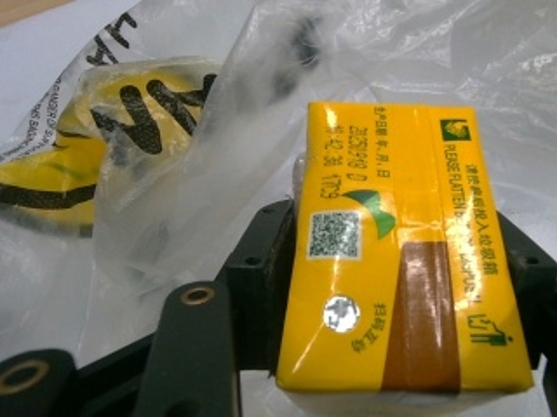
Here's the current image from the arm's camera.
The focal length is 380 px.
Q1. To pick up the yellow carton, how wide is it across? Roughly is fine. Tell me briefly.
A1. Around 4 cm, I'd say.

